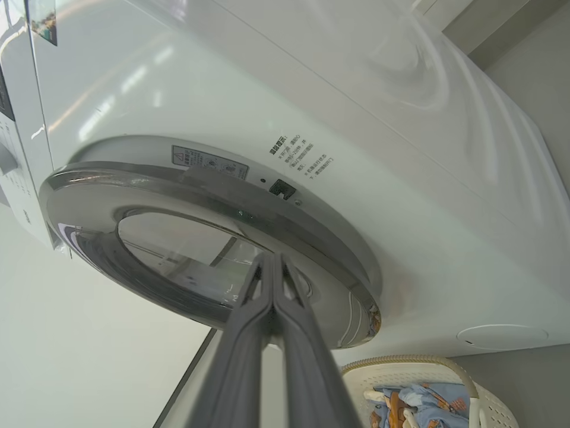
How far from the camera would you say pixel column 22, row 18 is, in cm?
17.1 cm
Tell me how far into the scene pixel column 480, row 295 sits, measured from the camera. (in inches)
12.1 in
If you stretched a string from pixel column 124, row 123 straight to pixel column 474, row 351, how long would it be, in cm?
52.6 cm
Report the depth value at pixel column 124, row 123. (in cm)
22.4 cm
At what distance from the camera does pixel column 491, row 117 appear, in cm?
42.7 cm
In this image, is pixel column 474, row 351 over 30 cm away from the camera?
yes
